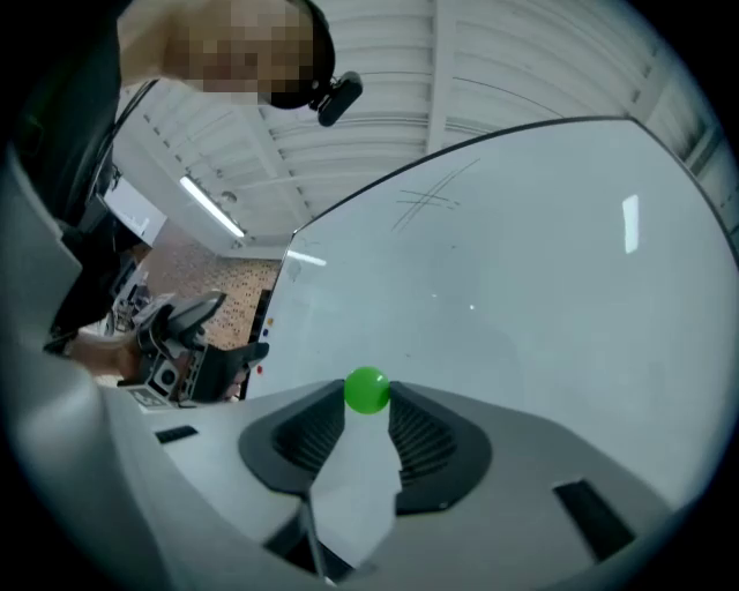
Point (521,215) is at a depth of 191 mm.
The depth of point (345,348) is 302 mm.
The camera is separated from point (428,303) by 239 mm.
Given point (239,199) and point (492,185), the farther one from the lens is point (239,199).
Measured from the camera, the farther of point (323,200) and point (431,281) is point (323,200).
distance from point (492,185) to point (239,199) is roughly 2906 mm
